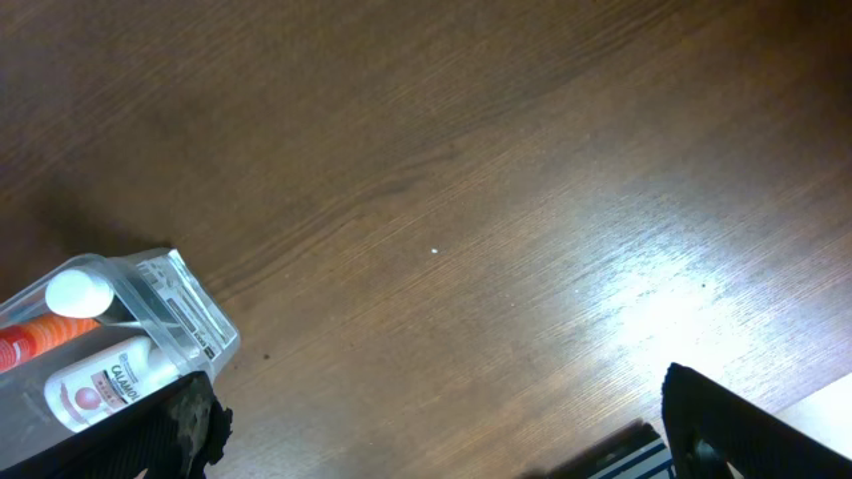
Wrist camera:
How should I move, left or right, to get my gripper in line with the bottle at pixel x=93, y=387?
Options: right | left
left

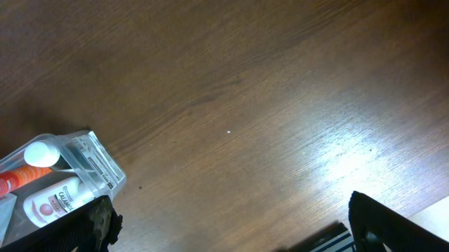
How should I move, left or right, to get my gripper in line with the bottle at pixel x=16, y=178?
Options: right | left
left

